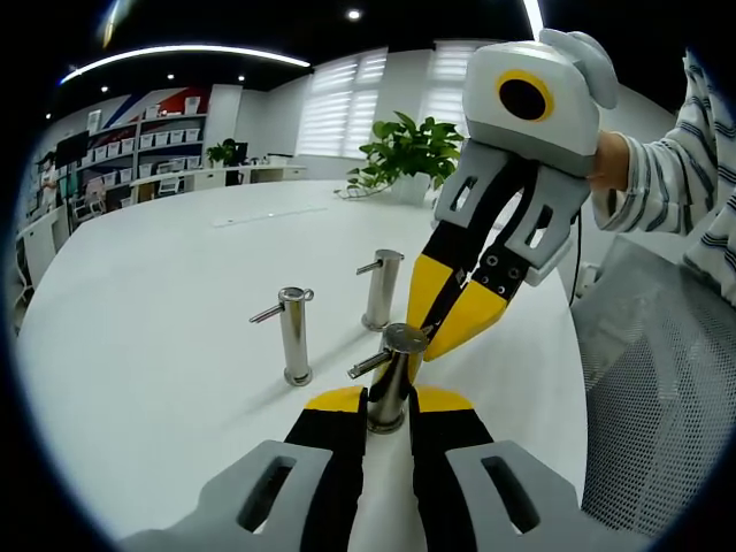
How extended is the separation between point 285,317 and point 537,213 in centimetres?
14.0

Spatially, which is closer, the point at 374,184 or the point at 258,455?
the point at 258,455

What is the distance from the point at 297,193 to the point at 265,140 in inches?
191.11

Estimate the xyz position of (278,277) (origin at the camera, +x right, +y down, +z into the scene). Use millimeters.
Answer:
(-116, -4, 249)

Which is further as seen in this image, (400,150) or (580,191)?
(400,150)

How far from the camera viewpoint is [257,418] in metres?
0.108

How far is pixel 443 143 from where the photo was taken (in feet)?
2.556

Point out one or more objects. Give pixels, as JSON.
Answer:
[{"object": "thin wire cotter pin", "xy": [267, 313]}]

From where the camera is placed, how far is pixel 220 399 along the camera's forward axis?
10.9 cm

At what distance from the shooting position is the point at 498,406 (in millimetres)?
142

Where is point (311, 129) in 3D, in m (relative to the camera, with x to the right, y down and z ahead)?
(-1.236, -2.537, 3.374)

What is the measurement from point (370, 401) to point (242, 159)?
3.894 meters

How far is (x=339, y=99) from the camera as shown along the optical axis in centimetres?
291.3

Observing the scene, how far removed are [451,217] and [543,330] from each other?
0.704ft

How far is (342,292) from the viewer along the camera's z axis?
24.6 cm

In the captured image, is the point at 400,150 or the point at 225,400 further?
the point at 400,150

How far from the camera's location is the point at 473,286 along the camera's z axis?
0.352 ft

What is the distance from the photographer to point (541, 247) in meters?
0.099
